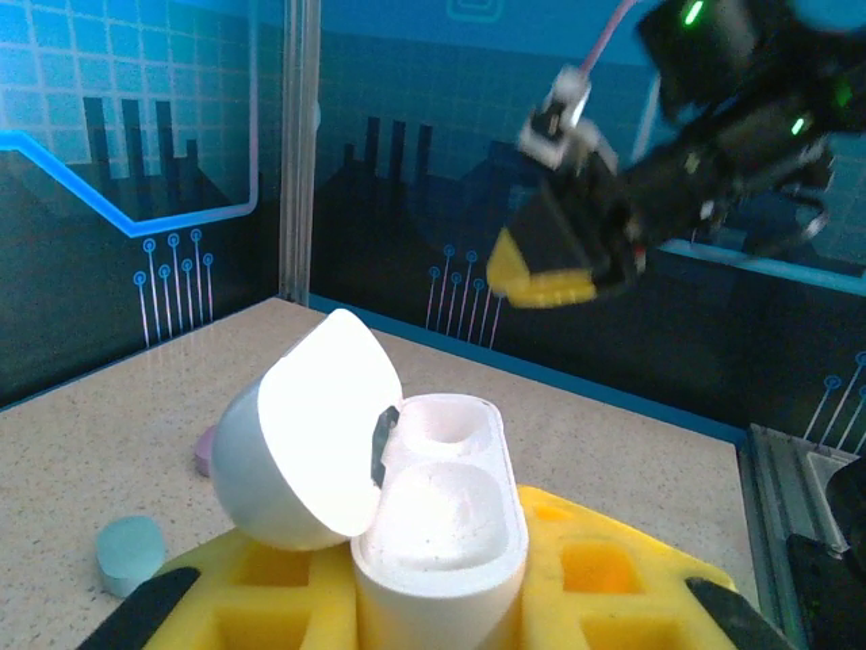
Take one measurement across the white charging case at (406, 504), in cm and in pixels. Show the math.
Actual size ≈ 4.0 cm
Edge pixels: (267, 371), (519, 613)
Apparent size = √((519 − 267)² + (613 − 371)²) = 349 px
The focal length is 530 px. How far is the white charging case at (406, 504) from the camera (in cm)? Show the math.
Distance from the camera = focal length × actual size ÷ apparent size = 530 × 4.0 ÷ 349 = 6.1 cm
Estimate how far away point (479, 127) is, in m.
0.716
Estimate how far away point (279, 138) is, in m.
0.809
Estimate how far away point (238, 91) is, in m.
0.713
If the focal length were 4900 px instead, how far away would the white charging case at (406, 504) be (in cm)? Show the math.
Distance from the camera = focal length × actual size ÷ apparent size = 4900 × 4.0 ÷ 349 = 56.2 cm
